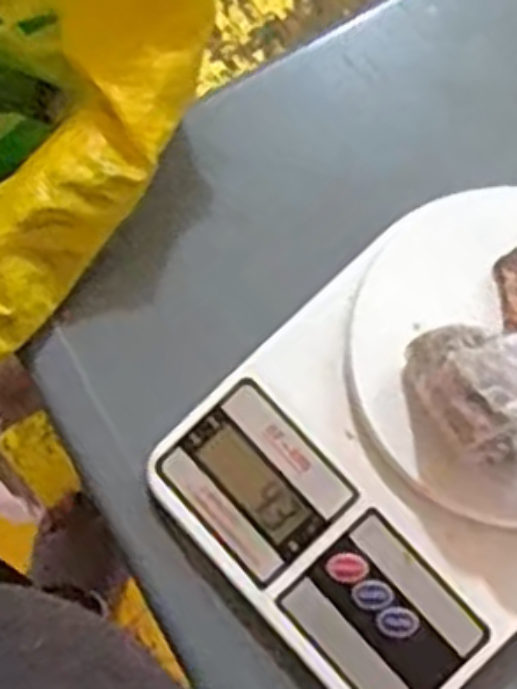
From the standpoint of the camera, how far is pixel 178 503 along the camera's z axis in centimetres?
47.1

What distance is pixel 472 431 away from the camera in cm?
41.7

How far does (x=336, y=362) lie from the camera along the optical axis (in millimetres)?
468

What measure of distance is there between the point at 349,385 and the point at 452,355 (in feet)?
0.205

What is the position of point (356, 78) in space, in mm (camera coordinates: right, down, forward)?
(47, -128, 532)

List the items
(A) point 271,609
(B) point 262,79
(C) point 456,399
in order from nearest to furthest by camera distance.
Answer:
(C) point 456,399, (A) point 271,609, (B) point 262,79

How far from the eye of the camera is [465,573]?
0.452 meters

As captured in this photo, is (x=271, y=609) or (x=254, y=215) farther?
(x=254, y=215)

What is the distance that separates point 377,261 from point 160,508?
139 mm

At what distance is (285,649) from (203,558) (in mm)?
50

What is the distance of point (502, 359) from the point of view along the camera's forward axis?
41.8cm

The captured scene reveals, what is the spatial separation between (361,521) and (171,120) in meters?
0.185

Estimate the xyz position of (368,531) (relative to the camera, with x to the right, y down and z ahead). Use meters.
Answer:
(0.044, 0.076, 0.458)

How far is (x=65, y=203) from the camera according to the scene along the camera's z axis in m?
0.468

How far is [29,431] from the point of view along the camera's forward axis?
1.307 metres

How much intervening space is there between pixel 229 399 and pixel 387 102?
172 mm

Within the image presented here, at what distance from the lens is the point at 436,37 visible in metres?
0.533

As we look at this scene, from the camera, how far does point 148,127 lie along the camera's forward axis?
45.9cm

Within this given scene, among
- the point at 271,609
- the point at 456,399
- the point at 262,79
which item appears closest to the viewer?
the point at 456,399

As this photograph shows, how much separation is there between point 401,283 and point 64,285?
0.146 m

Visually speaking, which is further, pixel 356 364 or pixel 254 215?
pixel 254 215

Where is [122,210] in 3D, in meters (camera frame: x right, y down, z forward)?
(-0.058, -0.057, 0.473)

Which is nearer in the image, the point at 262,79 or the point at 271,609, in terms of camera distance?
the point at 271,609
